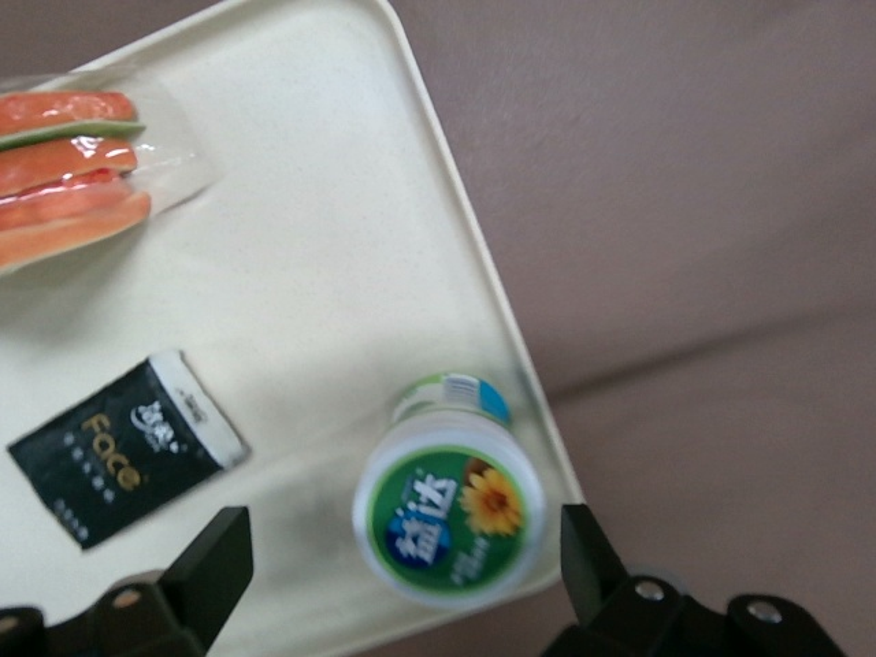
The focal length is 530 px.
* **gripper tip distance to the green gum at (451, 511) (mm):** 12
